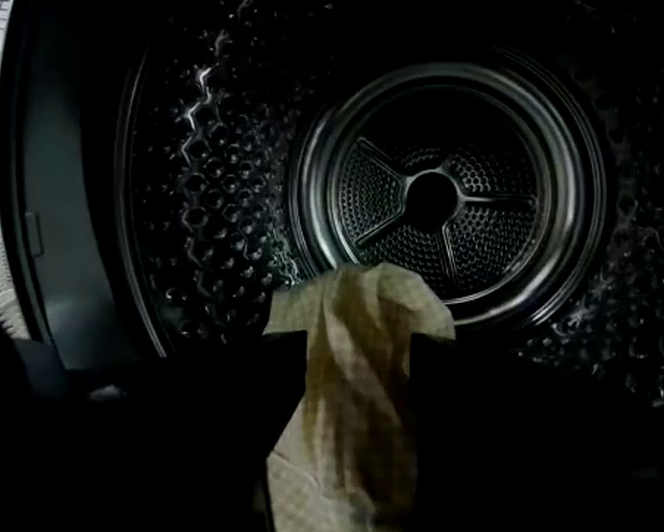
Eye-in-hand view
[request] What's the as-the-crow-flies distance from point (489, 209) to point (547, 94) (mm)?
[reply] 213 mm
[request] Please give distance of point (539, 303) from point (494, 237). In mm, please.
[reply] 138 mm
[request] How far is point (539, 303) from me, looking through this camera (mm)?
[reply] 283 mm
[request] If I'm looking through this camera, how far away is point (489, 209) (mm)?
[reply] 315 mm
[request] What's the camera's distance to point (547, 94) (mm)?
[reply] 182 mm
